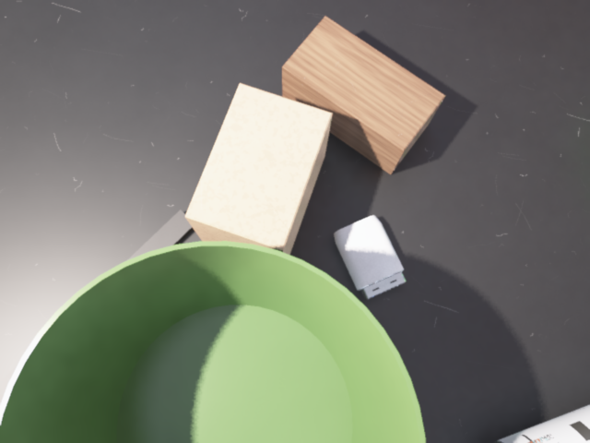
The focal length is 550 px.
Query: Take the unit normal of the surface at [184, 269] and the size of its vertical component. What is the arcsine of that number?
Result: 5 degrees
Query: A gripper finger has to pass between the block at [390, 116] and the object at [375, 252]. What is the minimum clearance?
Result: 1.3in
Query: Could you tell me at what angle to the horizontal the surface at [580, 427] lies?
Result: 63 degrees
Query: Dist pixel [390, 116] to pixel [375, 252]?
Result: 3.2in
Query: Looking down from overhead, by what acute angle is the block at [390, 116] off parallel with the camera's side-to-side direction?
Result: 37 degrees
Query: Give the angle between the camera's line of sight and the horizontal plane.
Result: 76 degrees
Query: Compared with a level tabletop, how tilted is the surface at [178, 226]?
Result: 0 degrees
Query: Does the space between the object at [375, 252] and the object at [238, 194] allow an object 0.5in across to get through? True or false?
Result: true
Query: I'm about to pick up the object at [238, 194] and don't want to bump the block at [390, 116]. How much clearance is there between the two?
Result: 0.6in
